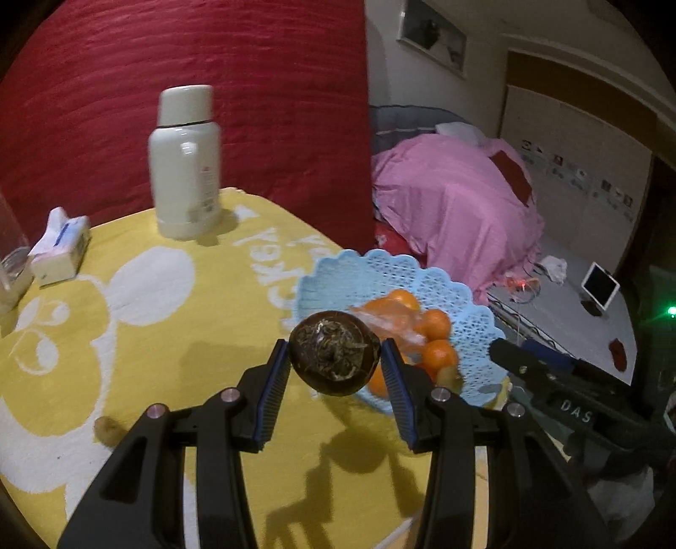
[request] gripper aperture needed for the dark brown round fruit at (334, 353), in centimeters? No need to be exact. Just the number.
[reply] 4
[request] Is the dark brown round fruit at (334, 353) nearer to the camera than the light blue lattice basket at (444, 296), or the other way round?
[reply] dark brown round fruit
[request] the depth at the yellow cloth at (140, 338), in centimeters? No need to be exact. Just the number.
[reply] 21
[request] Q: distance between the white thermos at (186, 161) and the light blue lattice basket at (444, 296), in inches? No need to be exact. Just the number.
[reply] 15
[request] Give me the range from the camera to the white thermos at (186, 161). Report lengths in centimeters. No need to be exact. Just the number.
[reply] 28
